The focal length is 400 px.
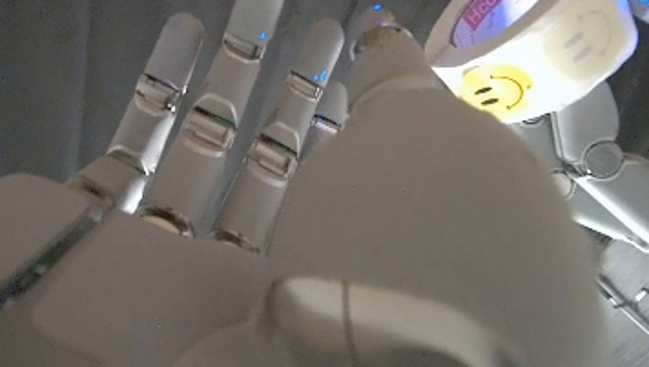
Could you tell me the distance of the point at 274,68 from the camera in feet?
2.122

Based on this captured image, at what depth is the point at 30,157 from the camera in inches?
24.93

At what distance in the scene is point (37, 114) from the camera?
0.595 meters

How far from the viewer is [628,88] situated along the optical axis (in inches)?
34.93

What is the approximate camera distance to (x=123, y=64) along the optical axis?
0.584 meters

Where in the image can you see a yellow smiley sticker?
[496,90]

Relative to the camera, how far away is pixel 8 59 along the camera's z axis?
0.537 meters

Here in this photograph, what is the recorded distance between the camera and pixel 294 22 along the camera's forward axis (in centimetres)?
61.3

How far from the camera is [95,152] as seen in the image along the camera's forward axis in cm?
65.4
